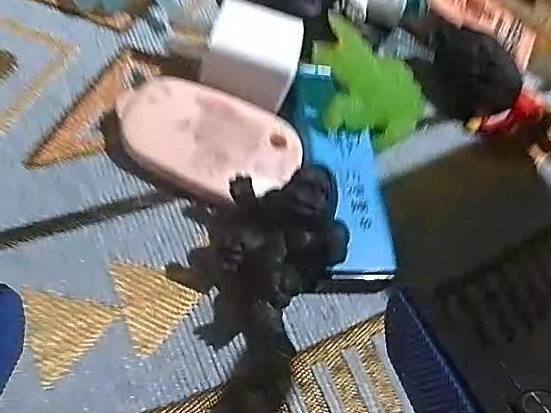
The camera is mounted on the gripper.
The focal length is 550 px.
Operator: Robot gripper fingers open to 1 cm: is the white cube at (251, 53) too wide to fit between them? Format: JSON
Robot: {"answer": true}
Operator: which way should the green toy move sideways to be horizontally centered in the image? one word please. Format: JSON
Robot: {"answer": "left"}
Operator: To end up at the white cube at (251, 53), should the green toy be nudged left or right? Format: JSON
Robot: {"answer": "left"}
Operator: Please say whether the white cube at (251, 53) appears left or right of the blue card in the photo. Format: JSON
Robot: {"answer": "left"}
